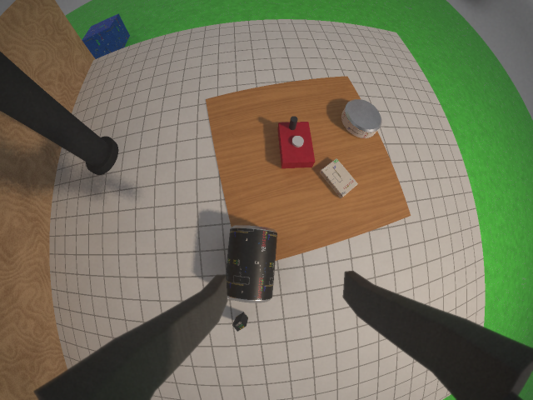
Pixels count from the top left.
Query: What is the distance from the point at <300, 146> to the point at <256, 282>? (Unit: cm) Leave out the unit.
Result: 24
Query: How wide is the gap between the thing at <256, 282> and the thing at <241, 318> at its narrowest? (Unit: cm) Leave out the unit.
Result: 3
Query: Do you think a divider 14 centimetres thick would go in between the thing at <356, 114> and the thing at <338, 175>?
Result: nope
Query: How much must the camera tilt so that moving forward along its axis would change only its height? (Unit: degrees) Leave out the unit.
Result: 14
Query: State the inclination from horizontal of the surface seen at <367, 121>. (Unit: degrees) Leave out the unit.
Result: 0
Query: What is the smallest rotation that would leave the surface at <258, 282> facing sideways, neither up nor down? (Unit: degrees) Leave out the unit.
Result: 66
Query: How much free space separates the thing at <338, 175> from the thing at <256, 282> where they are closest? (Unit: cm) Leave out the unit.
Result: 14
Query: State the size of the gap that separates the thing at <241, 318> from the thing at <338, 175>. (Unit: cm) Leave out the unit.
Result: 27
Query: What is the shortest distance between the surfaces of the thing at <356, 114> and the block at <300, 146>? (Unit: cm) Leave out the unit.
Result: 8
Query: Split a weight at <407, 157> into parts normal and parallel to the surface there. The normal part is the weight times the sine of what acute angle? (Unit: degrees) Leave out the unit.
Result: 90
